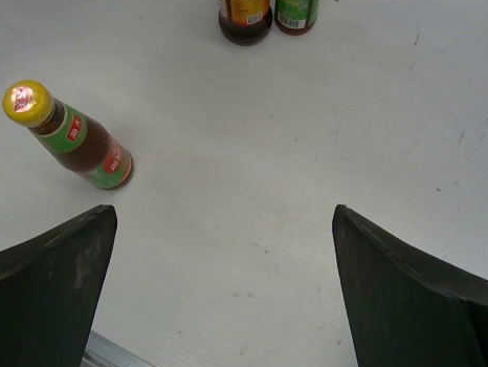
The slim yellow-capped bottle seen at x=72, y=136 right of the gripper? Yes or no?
No.
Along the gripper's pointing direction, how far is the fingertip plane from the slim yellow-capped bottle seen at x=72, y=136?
I'd say 15cm.
